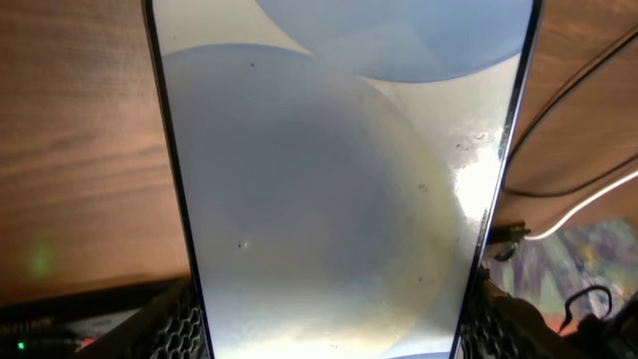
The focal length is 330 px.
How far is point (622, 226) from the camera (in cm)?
75.9
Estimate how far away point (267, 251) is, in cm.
8.6
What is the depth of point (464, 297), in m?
0.092
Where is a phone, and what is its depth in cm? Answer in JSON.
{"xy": [340, 101], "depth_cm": 7.2}
